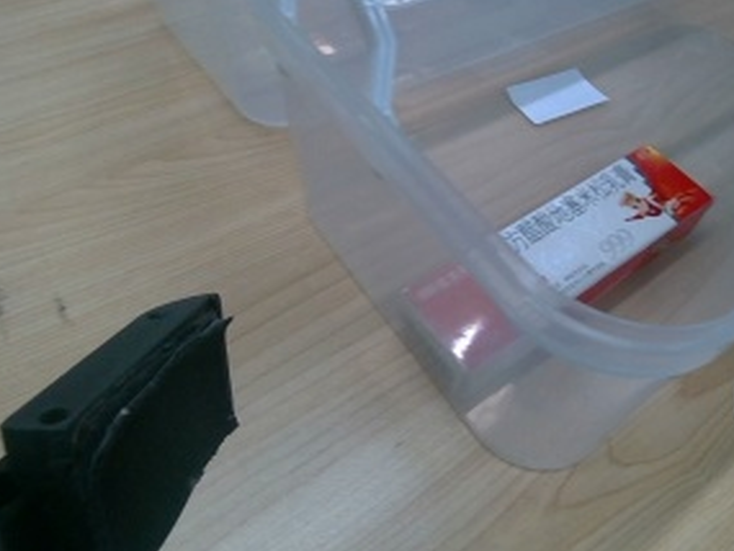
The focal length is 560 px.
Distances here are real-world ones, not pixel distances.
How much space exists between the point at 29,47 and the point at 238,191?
0.17 meters

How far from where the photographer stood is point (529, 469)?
0.20m

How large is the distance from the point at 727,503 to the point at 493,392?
92 mm

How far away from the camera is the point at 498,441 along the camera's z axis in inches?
7.95

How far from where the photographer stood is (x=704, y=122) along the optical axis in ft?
1.00

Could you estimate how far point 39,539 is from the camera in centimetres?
6.2

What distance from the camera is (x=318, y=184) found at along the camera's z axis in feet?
0.81

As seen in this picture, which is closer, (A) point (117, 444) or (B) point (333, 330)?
(A) point (117, 444)

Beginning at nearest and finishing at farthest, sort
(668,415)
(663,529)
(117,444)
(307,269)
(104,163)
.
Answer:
(117,444) → (663,529) → (668,415) → (307,269) → (104,163)

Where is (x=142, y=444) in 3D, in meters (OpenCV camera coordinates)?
(-0.027, 0.021, 0.071)

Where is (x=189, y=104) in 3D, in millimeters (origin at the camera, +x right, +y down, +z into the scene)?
(-95, -93, 314)

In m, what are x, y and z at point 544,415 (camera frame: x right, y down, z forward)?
(0.067, 0.053, 0.203)

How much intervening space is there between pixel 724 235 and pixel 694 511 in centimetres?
14.0

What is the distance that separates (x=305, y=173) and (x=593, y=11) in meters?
0.26

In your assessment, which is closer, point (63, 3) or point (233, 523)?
point (233, 523)

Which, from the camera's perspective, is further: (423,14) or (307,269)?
(423,14)

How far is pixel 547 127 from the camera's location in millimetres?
303

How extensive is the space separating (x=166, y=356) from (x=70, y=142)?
0.861ft

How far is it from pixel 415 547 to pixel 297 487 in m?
0.04

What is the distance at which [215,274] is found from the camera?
247 mm

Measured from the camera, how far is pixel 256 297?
241mm

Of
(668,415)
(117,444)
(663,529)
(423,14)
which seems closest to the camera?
(117,444)

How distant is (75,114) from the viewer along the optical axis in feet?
1.01
